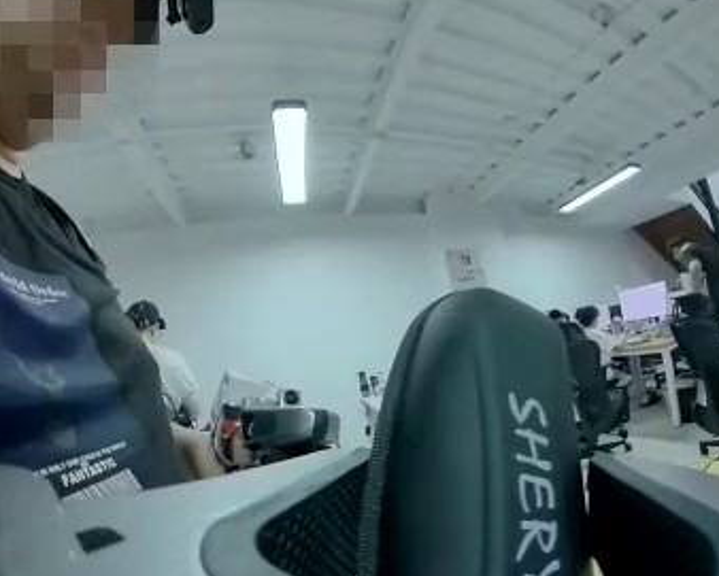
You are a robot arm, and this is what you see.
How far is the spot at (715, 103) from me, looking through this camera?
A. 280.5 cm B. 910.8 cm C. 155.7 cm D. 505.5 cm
C
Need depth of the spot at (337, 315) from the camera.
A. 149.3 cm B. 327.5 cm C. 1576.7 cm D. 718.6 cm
B
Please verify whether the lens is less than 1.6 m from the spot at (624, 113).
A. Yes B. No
B
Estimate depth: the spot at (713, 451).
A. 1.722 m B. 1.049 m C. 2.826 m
B
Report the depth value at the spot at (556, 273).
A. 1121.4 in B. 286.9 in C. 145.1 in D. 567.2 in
C
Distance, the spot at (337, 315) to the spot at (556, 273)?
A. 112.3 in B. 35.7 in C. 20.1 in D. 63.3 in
A
